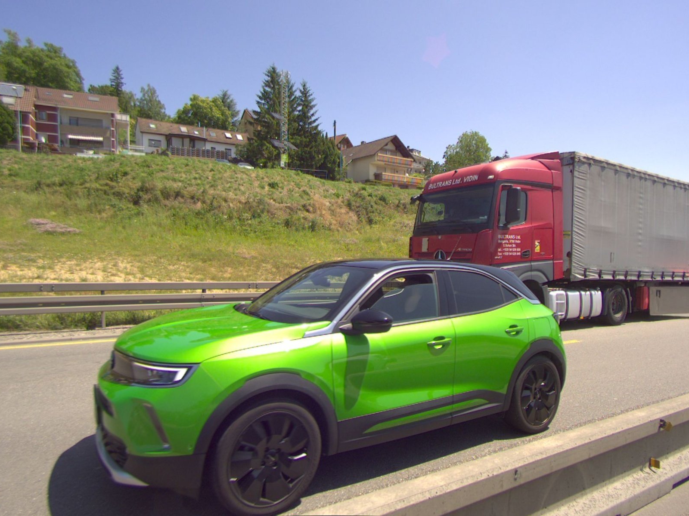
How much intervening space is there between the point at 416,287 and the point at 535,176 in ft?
20.1

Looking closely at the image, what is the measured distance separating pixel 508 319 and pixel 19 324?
844cm

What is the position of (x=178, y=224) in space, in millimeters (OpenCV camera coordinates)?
(-10819, -2100, 27394)

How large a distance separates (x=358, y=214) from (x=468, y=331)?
3601 centimetres

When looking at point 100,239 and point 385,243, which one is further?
point 385,243

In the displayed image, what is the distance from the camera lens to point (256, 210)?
31.1 meters

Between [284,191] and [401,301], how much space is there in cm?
3225

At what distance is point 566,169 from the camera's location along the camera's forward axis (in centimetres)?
985

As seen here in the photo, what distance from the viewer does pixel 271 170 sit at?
39.1 m

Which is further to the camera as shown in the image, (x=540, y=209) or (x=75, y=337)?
(x=540, y=209)

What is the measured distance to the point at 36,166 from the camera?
33.4 meters

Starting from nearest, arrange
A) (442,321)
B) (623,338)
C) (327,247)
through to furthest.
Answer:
(442,321) < (623,338) < (327,247)

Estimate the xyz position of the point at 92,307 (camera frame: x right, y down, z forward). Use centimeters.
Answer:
(-478, 90, 794)

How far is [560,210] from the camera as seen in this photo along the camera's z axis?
971 centimetres

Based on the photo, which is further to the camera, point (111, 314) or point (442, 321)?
point (111, 314)

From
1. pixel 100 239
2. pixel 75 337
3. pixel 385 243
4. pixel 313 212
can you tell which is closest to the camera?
pixel 75 337

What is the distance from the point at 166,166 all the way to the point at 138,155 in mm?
3741

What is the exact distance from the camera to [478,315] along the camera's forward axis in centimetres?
348

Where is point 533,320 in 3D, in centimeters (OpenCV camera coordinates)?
(169, 54, 383)

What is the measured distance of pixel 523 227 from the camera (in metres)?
8.91

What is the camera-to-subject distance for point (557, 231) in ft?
31.7

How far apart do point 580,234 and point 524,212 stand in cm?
230

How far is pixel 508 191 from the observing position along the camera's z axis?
416 inches
